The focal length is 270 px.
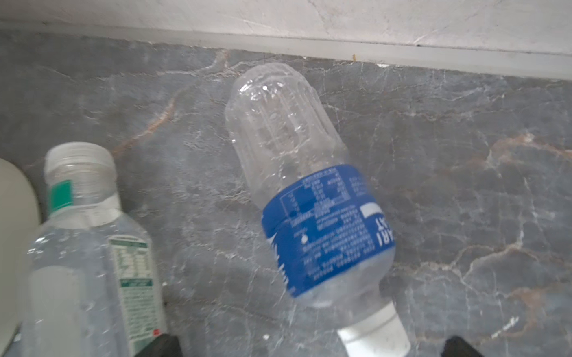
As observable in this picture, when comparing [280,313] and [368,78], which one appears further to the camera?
[368,78]

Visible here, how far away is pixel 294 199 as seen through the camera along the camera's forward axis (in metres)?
0.133

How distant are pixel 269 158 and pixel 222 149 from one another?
0.093 m

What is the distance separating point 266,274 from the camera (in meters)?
0.189

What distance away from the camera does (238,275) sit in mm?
195

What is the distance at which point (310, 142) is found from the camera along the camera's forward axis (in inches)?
5.80

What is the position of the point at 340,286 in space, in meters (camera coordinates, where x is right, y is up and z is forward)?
(0.026, -0.047, 0.123)

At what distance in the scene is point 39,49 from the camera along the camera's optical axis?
0.340 meters

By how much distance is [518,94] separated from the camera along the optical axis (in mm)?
175

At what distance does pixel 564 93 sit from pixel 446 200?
10.3 cm

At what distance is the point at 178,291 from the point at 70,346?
0.209 feet

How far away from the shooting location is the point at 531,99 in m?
0.171

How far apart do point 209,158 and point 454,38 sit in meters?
0.211

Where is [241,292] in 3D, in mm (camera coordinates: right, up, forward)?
(-30, -75, 191)

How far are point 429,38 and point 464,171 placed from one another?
106 millimetres

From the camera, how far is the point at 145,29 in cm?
29.8

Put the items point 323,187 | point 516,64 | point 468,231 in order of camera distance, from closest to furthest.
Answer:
point 323,187 < point 468,231 < point 516,64

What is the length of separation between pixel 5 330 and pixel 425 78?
1.216 ft

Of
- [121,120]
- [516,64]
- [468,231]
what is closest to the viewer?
[468,231]

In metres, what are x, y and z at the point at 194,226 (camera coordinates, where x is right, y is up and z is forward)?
(-0.069, -0.035, 0.216)

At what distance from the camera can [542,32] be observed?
0.178m

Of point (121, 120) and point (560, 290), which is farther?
point (121, 120)

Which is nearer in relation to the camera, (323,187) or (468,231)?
(323,187)
